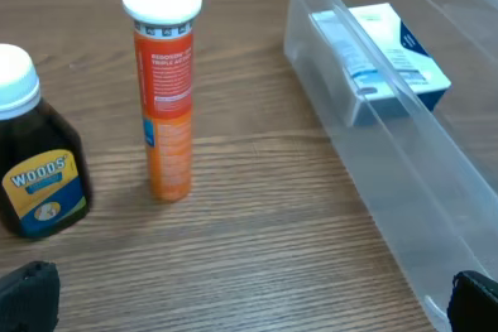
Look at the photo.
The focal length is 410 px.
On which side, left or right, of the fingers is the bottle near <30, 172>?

Left.

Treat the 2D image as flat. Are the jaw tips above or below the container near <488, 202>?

Below.

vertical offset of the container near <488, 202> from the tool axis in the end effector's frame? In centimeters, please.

Down: 2.5 centimeters.

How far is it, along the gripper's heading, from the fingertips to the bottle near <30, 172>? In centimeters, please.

10.1 centimeters.

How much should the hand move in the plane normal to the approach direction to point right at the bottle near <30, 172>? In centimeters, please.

Left: 10.8 centimeters, down: 2.9 centimeters.

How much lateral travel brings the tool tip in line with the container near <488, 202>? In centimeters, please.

Right: 9.8 centimeters.

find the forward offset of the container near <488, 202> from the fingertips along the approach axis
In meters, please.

0.070 meters.

